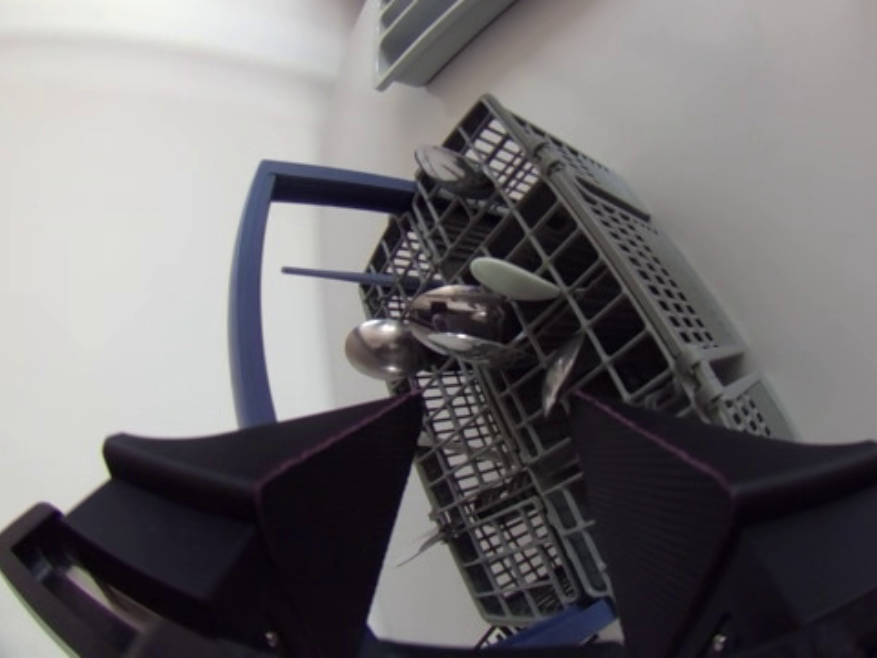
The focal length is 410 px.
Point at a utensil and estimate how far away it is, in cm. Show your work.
Location: (386, 353)
Edge pixels: (387, 320), (387, 379)
Apparent size = 379 - 320 = 59 px
Real size ≈ 2.6 cm
Distance = focal length × real size / apparent size = 410 × 2.6 / 59 = 18.1 cm
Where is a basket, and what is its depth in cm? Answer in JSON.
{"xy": [560, 222], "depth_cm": 15.3}
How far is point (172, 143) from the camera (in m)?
0.502
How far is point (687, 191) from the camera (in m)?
0.227
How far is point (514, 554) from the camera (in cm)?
14.8
